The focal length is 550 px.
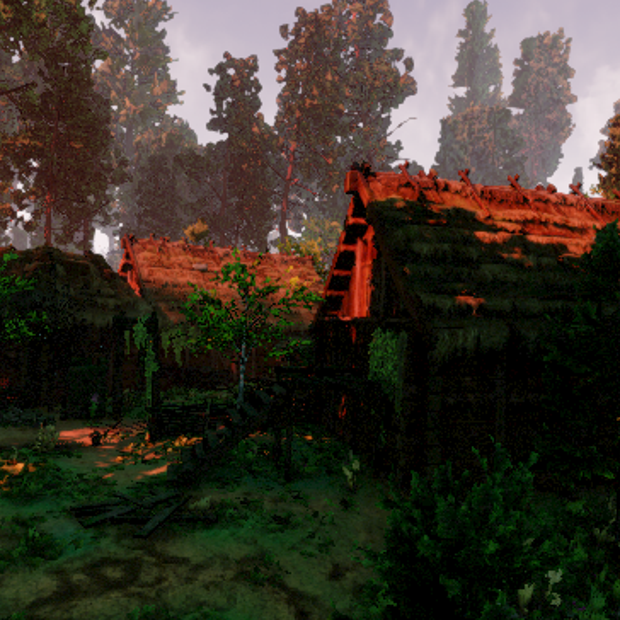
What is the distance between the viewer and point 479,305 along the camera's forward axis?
12.0 meters

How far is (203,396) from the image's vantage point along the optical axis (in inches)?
974

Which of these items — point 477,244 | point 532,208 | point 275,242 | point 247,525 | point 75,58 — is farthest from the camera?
point 275,242

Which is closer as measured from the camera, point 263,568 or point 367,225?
point 263,568

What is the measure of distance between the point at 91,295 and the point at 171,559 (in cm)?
1555

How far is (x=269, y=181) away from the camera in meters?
71.6

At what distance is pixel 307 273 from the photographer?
36468 mm

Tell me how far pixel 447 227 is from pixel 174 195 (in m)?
61.9

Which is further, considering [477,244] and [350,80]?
[350,80]

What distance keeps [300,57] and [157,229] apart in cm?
2926

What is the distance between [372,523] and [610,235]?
7.04 metres

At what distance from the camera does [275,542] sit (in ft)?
31.1

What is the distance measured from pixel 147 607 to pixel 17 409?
13807mm

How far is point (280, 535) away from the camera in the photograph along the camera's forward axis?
31.9 ft

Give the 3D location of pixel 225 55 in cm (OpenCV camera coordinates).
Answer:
(-1090, -3332, 7219)

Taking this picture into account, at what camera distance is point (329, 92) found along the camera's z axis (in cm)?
6920

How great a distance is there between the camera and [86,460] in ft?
45.0

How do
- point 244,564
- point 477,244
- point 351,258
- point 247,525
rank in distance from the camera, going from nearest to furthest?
point 244,564
point 247,525
point 477,244
point 351,258

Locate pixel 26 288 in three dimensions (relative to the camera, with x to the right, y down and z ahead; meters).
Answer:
(-10.29, -0.78, 20.19)

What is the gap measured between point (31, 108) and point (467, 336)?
60071 mm

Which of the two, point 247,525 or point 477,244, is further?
point 477,244

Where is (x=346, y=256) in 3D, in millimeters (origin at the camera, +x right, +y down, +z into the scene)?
(1186, -1698, 17219)

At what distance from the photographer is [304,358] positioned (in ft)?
68.8
